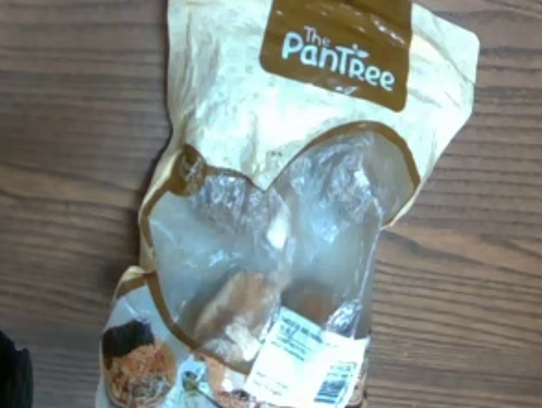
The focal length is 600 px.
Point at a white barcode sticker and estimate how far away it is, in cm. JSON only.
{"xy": [306, 368], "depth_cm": 26.6}
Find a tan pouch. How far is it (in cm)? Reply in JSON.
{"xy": [323, 72], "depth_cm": 26.1}
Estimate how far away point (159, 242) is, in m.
0.269
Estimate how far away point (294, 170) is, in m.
0.257
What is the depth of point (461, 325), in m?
0.321
